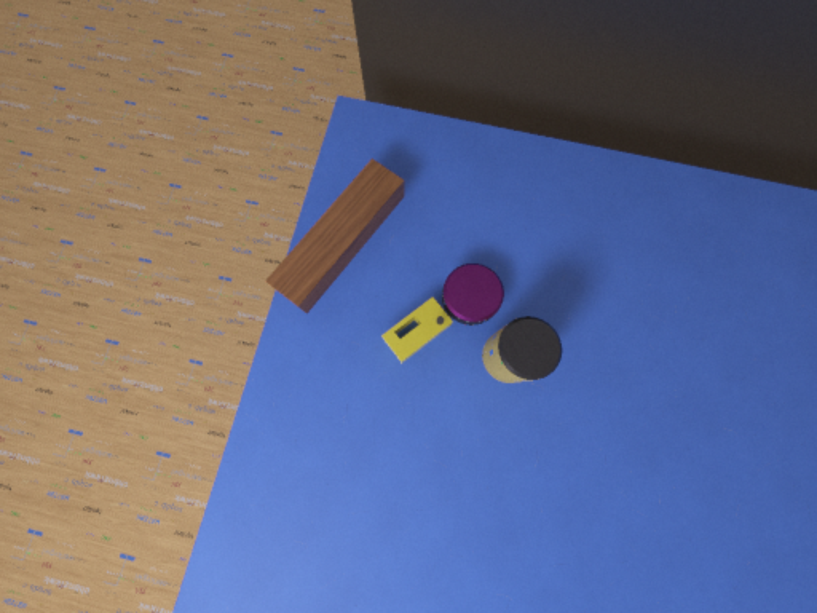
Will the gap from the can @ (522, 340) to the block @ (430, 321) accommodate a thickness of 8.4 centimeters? No.
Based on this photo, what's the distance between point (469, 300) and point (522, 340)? 11.0 centimeters.
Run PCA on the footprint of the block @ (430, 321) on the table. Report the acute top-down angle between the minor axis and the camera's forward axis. 38°.
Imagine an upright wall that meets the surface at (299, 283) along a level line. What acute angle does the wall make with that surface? 90°.
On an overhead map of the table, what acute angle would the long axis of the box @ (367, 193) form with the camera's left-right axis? 53°.
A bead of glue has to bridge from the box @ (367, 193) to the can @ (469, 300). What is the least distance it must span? 13.3 centimeters.
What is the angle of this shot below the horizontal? 77°.
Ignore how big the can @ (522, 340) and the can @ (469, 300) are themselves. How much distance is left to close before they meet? 2.1 centimeters.
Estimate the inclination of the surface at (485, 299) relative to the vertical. 90°.
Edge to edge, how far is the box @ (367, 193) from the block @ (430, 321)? 11.0 centimeters.
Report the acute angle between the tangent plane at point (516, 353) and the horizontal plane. 0°.
